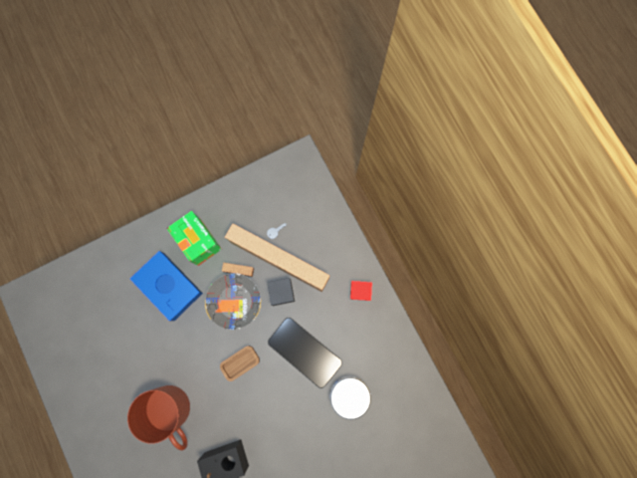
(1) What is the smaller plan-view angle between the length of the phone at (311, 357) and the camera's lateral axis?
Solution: 39°
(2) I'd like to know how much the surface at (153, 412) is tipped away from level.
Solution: 1°
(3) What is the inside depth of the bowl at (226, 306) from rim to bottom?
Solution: 2.6 centimeters
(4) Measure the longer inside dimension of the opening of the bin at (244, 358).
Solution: 6.9 centimeters
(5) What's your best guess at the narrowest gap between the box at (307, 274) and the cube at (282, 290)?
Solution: 0.8 centimeters
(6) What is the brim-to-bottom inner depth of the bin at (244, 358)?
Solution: 1.2 centimeters
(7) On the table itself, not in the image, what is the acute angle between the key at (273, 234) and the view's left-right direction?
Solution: 36°
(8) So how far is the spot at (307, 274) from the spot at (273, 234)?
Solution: 15.1 centimeters
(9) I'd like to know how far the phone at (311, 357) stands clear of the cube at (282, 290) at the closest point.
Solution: 3.1 centimeters
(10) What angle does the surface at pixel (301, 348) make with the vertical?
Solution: 90°
